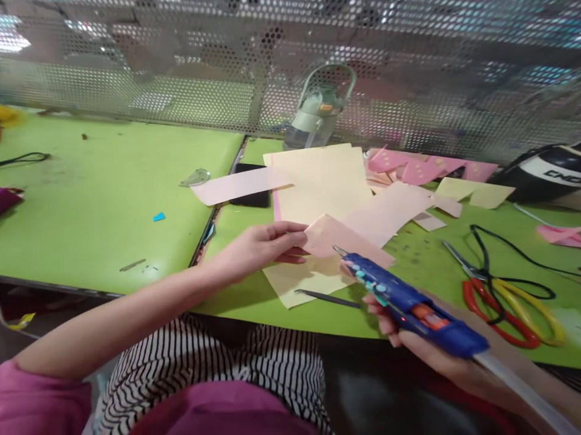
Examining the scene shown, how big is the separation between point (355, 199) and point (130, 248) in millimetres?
431

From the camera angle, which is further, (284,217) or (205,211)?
(284,217)

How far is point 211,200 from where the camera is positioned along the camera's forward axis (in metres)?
0.335

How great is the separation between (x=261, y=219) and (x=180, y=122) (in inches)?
19.02

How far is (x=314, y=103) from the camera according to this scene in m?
0.428

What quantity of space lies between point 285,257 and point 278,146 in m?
0.437

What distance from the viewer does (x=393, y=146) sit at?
0.658m

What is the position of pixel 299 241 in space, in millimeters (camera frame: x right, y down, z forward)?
(9, 39, 243)

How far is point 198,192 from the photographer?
1.123 feet

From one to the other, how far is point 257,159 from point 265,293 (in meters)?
0.400

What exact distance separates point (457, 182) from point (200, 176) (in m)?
0.566

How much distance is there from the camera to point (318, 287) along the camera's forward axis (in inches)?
11.29

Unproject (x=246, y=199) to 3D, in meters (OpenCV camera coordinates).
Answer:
(-0.087, -0.047, 0.364)

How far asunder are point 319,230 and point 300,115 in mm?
381

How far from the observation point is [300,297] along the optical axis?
270 mm

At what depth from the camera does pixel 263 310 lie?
24.5 cm

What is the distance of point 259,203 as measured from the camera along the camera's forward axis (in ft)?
1.212

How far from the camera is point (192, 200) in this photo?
32.3 centimetres

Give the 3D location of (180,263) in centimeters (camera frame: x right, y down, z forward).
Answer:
(-15.6, 8.7, 24.5)
